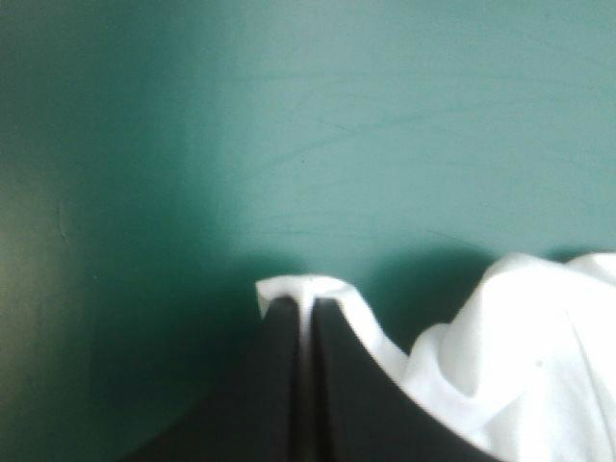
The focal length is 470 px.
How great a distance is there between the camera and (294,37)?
15.6 cm

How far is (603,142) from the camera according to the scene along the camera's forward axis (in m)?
0.184

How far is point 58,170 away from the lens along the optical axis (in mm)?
138

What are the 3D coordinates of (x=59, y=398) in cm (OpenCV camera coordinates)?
(-6.9, 5.4, 13.6)

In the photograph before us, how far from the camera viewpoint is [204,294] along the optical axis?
0.146 metres

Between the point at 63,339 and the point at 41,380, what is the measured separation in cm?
1.2

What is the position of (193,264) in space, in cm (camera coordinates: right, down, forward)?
(-3.4, 1.7, 14.6)

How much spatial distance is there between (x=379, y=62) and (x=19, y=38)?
11.0cm

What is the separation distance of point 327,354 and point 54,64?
4.50 inches

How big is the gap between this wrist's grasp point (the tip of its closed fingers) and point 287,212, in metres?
0.045

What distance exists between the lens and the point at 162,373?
0.142 meters

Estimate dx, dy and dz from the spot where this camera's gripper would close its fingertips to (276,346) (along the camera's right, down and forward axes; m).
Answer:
(-0.007, -0.005, -0.029)

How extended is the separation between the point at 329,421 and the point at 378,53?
0.127 metres

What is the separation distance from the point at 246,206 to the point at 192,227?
0.018 m

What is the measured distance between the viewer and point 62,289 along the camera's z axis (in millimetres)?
137

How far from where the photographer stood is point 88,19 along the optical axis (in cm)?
14.1

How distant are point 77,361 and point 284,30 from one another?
0.389 feet

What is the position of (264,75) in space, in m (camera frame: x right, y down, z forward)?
(-0.013, -0.042, 0.153)

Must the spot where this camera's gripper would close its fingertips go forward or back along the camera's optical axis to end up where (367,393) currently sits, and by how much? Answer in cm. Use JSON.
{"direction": "back", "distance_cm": 4.4}

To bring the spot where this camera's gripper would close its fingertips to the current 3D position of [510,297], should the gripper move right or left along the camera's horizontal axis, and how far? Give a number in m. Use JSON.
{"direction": "right", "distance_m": 0.061}

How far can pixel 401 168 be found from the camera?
0.536 ft

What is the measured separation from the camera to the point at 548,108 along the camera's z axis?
17.8 cm
